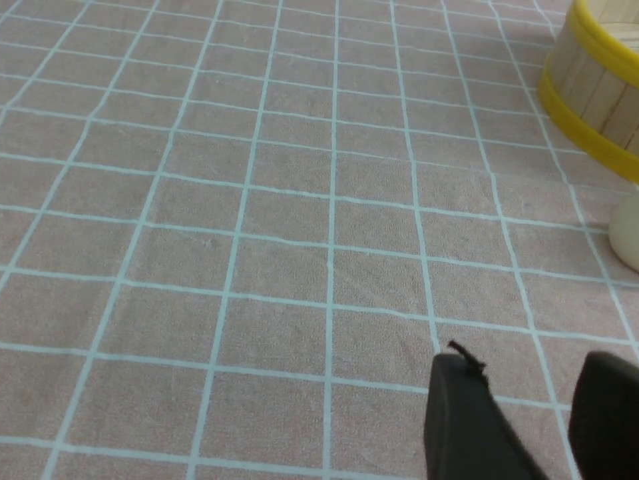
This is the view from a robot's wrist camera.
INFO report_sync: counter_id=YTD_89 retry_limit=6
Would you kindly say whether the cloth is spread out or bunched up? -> Spread out flat
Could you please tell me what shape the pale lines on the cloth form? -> Squares in a grid
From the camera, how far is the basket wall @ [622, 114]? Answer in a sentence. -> I'd estimate 389mm.
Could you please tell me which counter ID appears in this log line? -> The counter ID is YTD_89.
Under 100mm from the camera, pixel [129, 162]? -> Nope.
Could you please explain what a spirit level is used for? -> A spirit level is used to check whether a surface is perfectly horizontal or vertical.
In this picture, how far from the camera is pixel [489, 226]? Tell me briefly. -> Roughly 358mm from the viewpoint.
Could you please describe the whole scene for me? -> A greyish-brown cloth with a light blue grid covers the surface and fills most of the view. A pale wooden container with yellow bands is partly visible at the top right, with a rounded whitish object below it at the right edge. Dark gripper fingers show at the bottom right.
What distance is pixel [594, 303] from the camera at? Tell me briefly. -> Estimated at 325mm.
